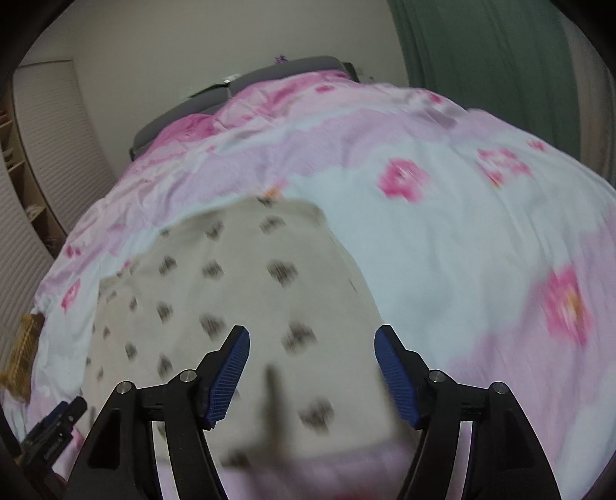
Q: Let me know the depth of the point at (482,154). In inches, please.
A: 11.0 inches.
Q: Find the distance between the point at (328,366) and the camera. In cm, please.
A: 14.3 centimeters or so.
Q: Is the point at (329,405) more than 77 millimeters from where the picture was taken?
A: yes
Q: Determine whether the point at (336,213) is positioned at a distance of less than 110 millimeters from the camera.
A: no
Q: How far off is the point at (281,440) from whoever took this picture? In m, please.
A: 0.114 meters.
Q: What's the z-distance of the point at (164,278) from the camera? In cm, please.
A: It's about 21.9 centimeters away.
